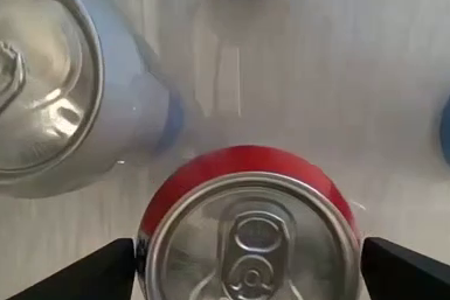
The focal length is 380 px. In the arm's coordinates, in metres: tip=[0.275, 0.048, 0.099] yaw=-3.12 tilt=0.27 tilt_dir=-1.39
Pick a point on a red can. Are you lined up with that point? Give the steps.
Red can: pixel (248, 265)
Going straight down, the gripper lands at: (253, 252)
Error right in the picture ≈ -0.002 m
Error up in the picture ≈ 0.000 m
Picture right, in the arm's axes = (cos(yaw), sin(yaw)) = (cos(-3.12), sin(-3.12)) = (-1.000, -0.022)
Picture up, in the arm's axes = (-sin(yaw), cos(yaw)) = (0.022, -1.000)
Move = error right × picture right + error up × picture up = -0.002 × (-1.000, -0.022) + 0.000 × (0.022, -1.000) = (0.002, 0.000) m
Goal = tip + move = (0.275, 0.048) + (0.002, 0.000) = (0.277, 0.048) m
Distance to move = √(0.002² + 0.000²) = 0.002 m
Lined up (within 0.02 m)? 0.002 < 0.02, so yes
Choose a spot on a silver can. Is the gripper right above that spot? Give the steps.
Silver can: pixel (0, 77)
Going straight down, the gripper lands at: (253, 252)
Error right in the picture ≈ -0.063 m
Error up in the picture ≈ 0.047 m
Picture right, in the arm's axes = (cos(yaw), sin(yaw)) = (cos(-3.12), sin(-3.12)) = (-1.000, -0.022)
Picture up, in the arm's axes = (-sin(yaw), cos(yaw)) = (0.022, -1.000)
Move = error right × picture right + error up × picture up = -0.063 × (-1.000, -0.022) + 0.047 × (0.022, -1.000) = (0.064, -0.046) m
Goal = tip + move = (0.275, 0.048) + (0.064, -0.046) = (0.339, 0.002) m
Distance to move = √(0.064² + (-0.046)²) = 0.079 m
Lined up (within 0.02 m)? 0.079 ≥ 0.02, so no
